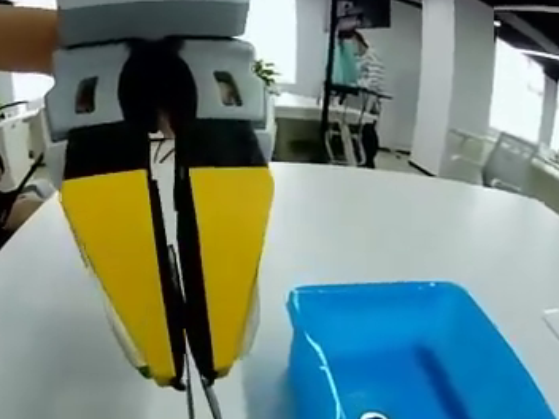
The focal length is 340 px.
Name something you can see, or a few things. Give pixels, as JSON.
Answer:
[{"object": "tweezers", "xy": [202, 413]}]

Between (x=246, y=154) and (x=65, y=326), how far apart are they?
0.627 feet

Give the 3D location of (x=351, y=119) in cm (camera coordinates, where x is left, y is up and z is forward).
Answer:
(-47.2, 58.5, 208.2)

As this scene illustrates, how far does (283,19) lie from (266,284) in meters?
4.413

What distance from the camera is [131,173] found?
0.075 m

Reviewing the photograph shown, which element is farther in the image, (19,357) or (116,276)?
(19,357)

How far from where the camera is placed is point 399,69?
164.27 inches

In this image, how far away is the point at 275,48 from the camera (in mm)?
3969

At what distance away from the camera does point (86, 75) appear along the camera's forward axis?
0.321 ft

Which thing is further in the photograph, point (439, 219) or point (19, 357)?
point (439, 219)

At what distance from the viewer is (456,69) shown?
3.317 m

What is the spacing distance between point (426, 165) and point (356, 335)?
420.0cm

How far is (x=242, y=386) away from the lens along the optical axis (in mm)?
165

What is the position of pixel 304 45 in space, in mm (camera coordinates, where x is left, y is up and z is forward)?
(-399, 2158, 4018)

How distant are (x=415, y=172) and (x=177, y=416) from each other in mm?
4209

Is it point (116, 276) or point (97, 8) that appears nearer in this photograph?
point (116, 276)

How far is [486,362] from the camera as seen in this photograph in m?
0.153

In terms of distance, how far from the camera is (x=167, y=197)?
0.419 m
